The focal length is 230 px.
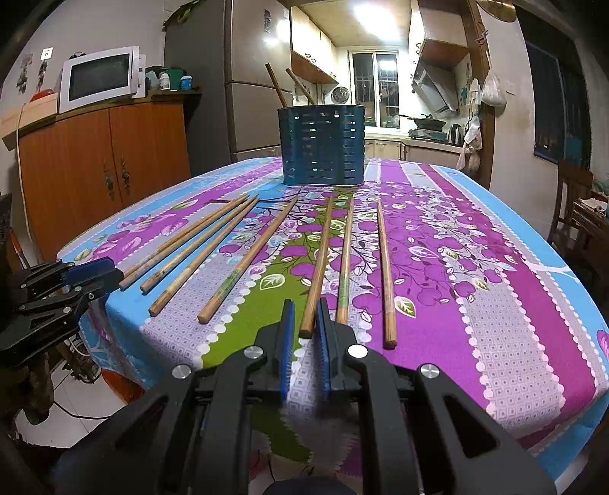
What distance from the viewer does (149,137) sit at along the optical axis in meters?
0.752

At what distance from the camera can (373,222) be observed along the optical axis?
0.805 ft

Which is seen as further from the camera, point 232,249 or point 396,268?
point 232,249

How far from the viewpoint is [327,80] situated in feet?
8.927

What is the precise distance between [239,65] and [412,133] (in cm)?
174.8

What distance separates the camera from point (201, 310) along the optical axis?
0.452 feet

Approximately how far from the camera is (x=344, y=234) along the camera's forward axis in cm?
21.7

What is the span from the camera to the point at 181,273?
0.168 metres

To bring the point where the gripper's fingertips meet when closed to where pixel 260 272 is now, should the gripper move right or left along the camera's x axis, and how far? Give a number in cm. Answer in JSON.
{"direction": "left", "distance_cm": 3.5}

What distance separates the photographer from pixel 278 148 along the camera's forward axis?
4.049 ft

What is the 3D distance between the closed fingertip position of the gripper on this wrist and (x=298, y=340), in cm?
1.7

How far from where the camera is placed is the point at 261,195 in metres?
0.359

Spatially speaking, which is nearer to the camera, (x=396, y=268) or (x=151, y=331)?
(x=151, y=331)

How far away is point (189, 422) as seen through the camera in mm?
51

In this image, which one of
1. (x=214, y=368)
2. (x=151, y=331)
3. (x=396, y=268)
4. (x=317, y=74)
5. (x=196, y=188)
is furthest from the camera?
(x=317, y=74)

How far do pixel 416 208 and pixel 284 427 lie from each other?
287 millimetres

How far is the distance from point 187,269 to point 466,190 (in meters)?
0.491

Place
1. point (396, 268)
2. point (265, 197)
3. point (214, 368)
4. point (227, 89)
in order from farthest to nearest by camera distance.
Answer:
point (227, 89), point (265, 197), point (396, 268), point (214, 368)

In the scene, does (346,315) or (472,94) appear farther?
(472,94)

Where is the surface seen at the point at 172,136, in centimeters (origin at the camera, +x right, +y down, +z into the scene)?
(-62.5, -54.2, 87.0)

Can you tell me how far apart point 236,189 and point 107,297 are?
305mm

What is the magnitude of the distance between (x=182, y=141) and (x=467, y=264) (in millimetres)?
1200

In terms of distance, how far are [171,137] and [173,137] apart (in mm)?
12

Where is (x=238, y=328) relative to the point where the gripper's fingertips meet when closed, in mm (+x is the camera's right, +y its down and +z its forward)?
(-39, 7, -5)

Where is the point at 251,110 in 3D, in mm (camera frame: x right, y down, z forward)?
(-267, -692, 970)

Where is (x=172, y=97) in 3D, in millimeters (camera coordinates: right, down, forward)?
(-616, -718, 777)

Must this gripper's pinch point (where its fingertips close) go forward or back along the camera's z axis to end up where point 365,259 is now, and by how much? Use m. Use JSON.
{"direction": "forward", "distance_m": 0.053}
